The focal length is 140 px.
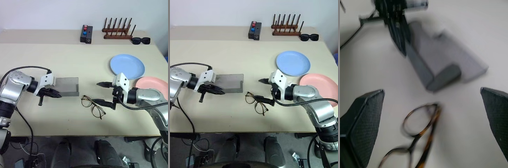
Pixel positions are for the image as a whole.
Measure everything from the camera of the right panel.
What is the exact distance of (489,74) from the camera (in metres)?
0.232

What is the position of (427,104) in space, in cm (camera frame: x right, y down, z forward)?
(0.5, 3.0, 20.1)

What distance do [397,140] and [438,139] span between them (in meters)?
0.050

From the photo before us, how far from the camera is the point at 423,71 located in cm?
22.2

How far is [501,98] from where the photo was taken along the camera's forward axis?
77mm

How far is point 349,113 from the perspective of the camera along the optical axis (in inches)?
2.46

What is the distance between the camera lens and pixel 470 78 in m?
0.228

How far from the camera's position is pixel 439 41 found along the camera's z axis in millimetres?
291

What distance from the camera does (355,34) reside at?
1.083ft

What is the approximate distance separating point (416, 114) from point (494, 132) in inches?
4.70

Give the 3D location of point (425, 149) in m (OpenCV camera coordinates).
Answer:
(0.002, 0.076, 0.160)

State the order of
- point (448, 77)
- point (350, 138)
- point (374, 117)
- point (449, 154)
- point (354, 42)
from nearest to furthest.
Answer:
point (350, 138) → point (374, 117) → point (449, 154) → point (448, 77) → point (354, 42)

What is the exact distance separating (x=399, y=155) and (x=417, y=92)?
92 mm

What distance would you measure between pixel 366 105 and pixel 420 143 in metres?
0.116

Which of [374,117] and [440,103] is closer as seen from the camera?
[374,117]

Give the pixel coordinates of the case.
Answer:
(444, 63)

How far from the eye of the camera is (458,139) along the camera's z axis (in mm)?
163

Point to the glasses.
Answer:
(415, 140)

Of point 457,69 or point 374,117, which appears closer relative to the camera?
point 374,117
